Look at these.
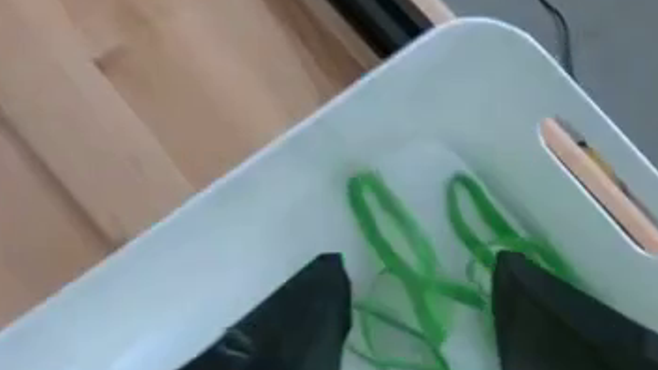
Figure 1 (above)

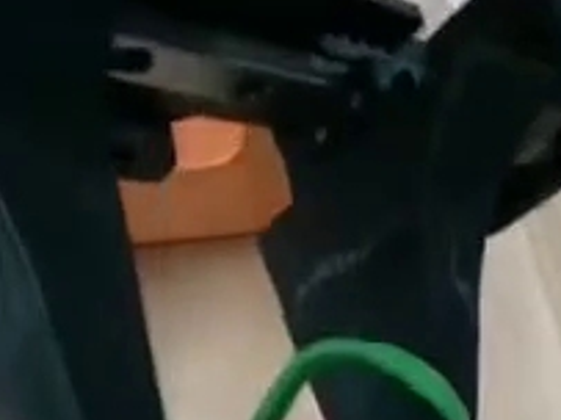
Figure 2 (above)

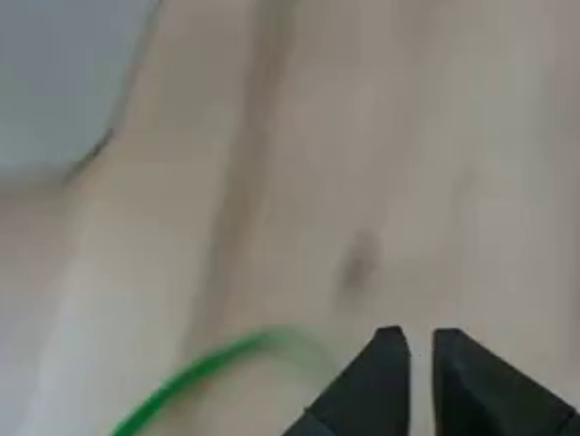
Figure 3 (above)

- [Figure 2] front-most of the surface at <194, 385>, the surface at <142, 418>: surface at <142, 418>
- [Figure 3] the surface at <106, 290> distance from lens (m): 0.209
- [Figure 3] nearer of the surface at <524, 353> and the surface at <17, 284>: surface at <524, 353>
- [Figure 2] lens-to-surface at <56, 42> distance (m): 0.102
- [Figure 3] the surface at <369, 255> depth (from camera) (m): 0.190
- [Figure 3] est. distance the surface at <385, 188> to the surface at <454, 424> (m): 0.122
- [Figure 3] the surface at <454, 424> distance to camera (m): 0.081
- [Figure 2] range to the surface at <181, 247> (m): 0.384
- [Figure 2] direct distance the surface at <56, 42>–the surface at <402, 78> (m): 0.059
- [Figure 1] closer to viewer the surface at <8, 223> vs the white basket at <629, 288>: white basket at <629, 288>
